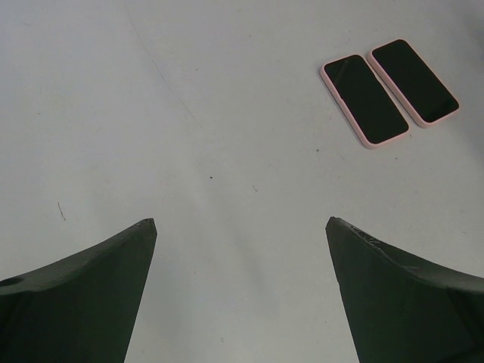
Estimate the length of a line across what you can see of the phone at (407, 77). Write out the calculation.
Real size ≈ 14.8 cm
Edges: (382, 46), (442, 119)
Size in the image = √((442 − 382)² + (119 − 46)²) = 94 px
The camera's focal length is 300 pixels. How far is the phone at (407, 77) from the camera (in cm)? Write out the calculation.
Depth = focal length × real size ÷ size in the image = 300 × 14.8 ÷ 94 = 47.2 cm
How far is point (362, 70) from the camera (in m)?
0.45
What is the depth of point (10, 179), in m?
0.38
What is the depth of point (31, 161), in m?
0.38
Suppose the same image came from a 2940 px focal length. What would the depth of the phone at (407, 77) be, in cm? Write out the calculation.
Depth = focal length × real size ÷ size in the image = 2940 × 14.8 ÷ 94 = 462.9 cm
